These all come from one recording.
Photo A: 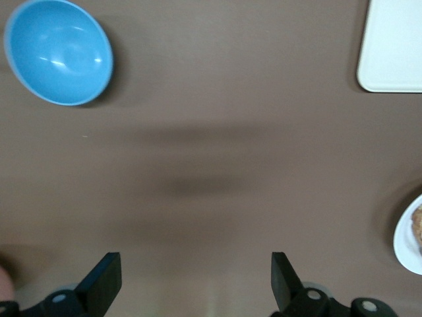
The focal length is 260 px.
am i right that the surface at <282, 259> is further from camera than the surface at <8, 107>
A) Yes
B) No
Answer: B
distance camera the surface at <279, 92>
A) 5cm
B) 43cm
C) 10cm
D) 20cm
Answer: B
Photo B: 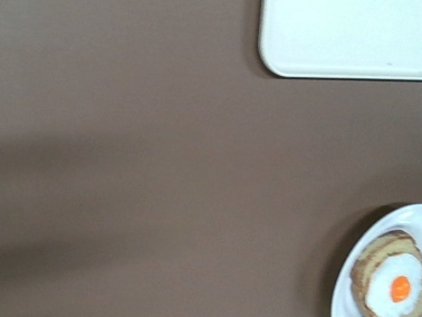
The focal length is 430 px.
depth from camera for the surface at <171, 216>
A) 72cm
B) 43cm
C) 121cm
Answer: B
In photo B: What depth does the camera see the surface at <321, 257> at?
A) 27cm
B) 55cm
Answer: B
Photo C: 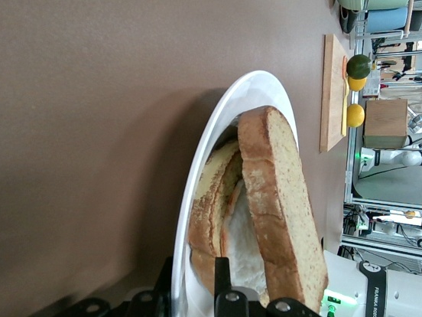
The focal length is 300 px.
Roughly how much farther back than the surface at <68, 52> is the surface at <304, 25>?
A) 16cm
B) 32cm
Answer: B
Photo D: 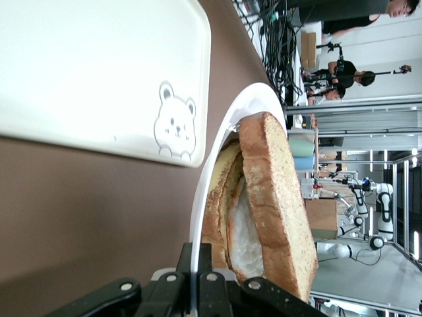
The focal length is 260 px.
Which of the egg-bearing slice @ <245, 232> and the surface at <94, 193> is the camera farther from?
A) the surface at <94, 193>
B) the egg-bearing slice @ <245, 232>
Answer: A
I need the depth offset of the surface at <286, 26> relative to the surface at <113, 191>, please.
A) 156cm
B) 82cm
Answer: B
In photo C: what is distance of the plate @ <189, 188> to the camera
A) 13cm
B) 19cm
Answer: A
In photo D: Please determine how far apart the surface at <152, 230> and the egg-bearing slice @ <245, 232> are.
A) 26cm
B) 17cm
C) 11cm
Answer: B
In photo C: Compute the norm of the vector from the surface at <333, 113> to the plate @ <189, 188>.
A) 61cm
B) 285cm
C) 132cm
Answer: A
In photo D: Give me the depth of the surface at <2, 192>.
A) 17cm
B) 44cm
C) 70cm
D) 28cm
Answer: A
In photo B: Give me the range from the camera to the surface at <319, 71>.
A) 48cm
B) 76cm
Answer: A
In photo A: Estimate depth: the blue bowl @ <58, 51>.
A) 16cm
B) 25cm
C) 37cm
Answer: C
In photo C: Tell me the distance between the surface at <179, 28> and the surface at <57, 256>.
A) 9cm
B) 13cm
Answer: B
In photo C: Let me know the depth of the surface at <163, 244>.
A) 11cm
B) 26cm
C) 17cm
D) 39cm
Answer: C
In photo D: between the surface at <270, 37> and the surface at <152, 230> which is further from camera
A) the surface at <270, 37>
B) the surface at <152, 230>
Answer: A
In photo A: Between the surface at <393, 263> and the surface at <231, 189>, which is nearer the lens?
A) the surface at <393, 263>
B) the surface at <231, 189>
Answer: B
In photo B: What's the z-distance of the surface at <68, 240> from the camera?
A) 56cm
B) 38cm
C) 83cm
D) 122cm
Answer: B
